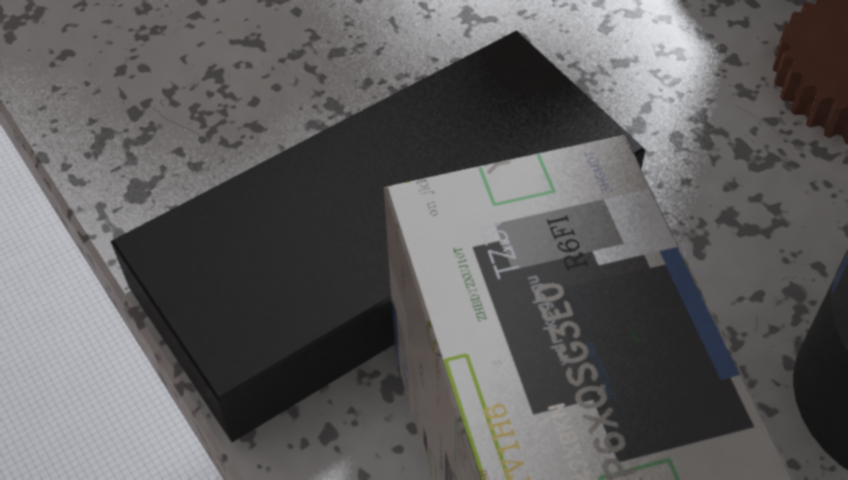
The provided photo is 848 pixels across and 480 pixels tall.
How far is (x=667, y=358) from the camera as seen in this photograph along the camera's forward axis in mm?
238

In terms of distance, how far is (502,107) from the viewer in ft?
1.15

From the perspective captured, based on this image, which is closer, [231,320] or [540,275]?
[540,275]

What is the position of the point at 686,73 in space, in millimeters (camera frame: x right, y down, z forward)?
(89, -56, 392)

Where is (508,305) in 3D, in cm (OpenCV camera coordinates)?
(1.8, 1.4, 24.6)

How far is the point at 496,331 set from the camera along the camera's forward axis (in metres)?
0.24

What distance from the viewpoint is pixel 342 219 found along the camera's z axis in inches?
12.84

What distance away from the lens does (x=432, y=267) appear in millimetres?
252

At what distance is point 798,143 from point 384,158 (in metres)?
0.14

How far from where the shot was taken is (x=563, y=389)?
234 millimetres

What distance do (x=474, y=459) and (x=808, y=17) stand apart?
0.764 feet

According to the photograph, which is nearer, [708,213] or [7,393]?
[708,213]

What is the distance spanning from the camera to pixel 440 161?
338 mm

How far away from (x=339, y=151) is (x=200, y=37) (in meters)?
0.10

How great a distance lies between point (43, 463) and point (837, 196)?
1.09 meters

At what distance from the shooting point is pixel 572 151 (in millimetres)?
271
